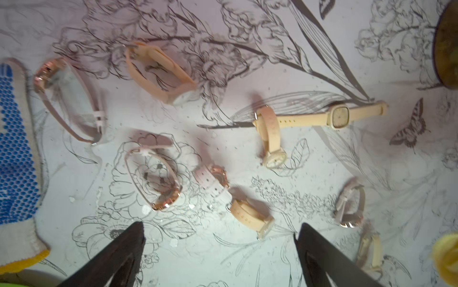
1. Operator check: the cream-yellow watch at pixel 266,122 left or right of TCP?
right
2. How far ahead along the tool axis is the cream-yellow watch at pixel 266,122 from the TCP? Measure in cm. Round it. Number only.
11
